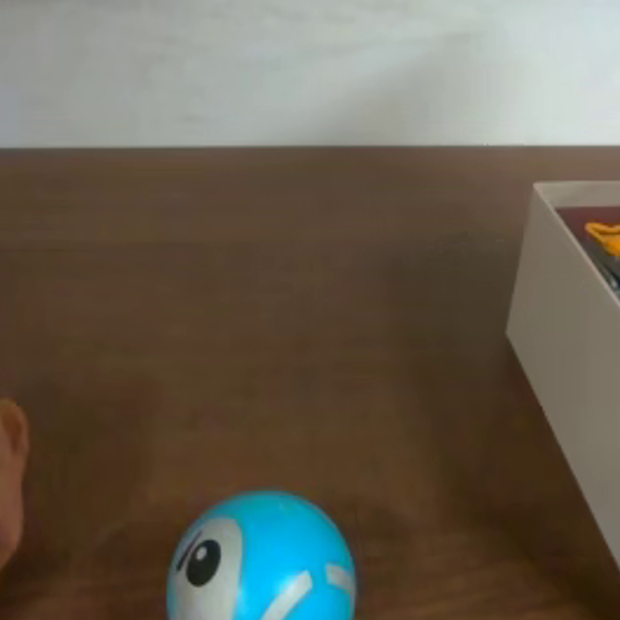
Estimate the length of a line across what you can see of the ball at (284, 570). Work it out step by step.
True span ≈ 5.5 cm
Opposite edges: (170, 570), (353, 570)
Span in pixels = 353 − 170 = 183 px
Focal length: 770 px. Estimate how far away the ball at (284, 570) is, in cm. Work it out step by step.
Distance = focal length × true span / span in pixels = 770 × 5.5 / 183 = 23.1 cm
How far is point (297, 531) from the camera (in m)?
0.230
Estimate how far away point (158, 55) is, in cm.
57.1
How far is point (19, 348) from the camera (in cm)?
38.5
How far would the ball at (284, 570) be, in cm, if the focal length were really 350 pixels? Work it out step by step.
Distance = focal length × true span / span in pixels = 350 × 5.5 / 183 = 10.5 cm
